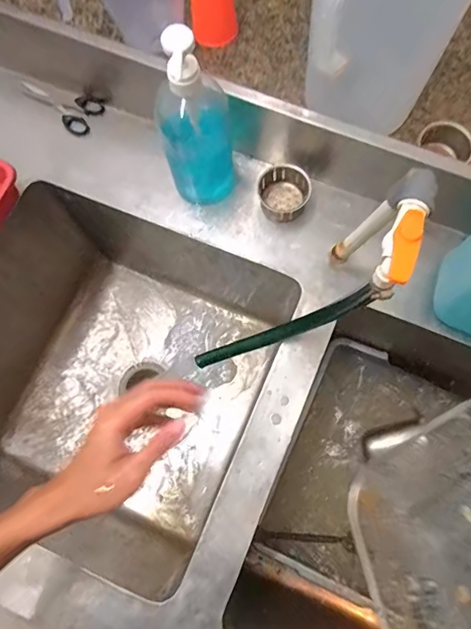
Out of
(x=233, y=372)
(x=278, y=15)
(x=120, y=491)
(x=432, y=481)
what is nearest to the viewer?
(x=120, y=491)

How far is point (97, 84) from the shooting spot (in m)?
0.716

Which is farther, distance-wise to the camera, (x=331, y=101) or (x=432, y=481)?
(x=331, y=101)

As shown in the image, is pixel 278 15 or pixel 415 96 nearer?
pixel 415 96

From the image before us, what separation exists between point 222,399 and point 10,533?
54.1 centimetres

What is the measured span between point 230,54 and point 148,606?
2.570 ft

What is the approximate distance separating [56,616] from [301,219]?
23.84 inches

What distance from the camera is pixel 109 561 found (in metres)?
0.579

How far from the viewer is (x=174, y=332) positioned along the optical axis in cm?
90.7

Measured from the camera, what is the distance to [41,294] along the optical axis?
2.537 feet

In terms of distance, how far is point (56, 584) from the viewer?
0.514 m

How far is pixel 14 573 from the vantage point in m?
0.520

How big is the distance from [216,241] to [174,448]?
0.439 meters

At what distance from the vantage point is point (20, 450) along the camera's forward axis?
33.50 inches

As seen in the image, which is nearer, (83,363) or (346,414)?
(346,414)

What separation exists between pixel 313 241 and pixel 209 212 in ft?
0.528

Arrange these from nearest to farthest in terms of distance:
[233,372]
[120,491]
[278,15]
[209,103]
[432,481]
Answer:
1. [120,491]
2. [432,481]
3. [209,103]
4. [278,15]
5. [233,372]

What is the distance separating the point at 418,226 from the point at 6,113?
2.401ft

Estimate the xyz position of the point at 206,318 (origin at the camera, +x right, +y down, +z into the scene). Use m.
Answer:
(-0.061, 0.009, 0.902)

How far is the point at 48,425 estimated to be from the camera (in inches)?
34.11

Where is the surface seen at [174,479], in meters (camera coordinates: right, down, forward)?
(-0.119, 0.323, 0.828)

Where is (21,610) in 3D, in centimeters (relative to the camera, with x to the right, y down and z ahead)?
(-25.6, 35.4, 50.5)

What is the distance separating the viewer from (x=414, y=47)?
526 mm
